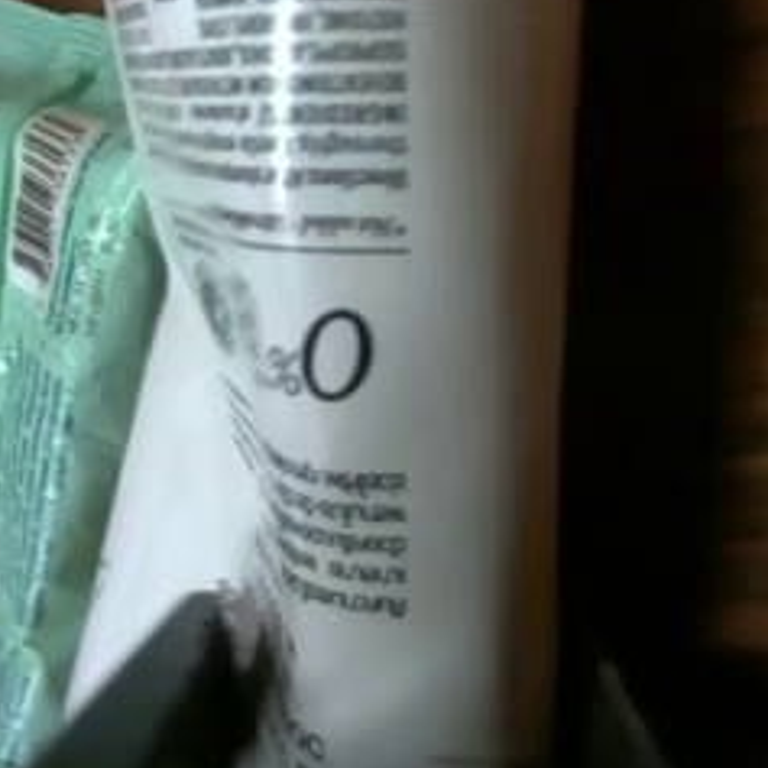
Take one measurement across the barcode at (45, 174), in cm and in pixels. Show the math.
Physical size ≈ 2.6 cm
Edges: (16, 281), (62, 112)
Size in the image = √((62 - 16)² + (281 - 112)²) = 175 px
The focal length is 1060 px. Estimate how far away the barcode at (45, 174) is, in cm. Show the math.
Distance from the camera = focal length · physical size / size in the image = 1060 · 2.6 / 175 = 15.7 cm
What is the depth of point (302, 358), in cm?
7.7
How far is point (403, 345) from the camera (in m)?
0.075
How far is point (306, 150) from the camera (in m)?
0.075
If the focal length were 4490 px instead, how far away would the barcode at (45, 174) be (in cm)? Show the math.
Distance from the camera = focal length · physical size / size in the image = 4490 · 2.6 / 175 = 66.7 cm
